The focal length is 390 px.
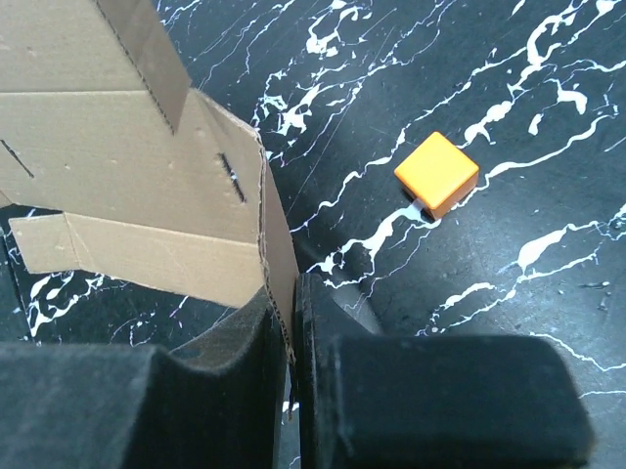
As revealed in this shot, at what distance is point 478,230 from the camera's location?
19.9 cm

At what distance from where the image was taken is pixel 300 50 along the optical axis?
25.6cm

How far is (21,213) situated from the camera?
0.334 metres

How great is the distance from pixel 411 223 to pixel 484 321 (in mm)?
63

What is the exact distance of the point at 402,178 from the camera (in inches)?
7.42

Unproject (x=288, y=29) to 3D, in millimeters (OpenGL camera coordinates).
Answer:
(-18, 143, -262)

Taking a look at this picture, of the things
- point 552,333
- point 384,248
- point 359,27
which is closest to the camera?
point 552,333

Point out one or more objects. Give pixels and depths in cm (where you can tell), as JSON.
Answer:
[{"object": "creased panels", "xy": [117, 177]}, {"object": "small orange cube", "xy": [437, 173], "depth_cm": 18.2}]

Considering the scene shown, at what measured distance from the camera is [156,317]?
0.875 ft

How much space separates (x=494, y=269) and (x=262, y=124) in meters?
0.169

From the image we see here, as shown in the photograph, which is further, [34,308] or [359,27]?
[34,308]

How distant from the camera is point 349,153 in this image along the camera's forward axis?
9.13 inches

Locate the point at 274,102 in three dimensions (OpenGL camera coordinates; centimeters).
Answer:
(-2.6, 9.1, -25.7)

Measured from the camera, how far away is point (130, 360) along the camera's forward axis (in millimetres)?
36

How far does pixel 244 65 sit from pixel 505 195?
0.634 ft

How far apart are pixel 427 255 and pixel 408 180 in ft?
0.148

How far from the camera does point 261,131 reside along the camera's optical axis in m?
0.258

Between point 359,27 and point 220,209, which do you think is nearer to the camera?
point 220,209
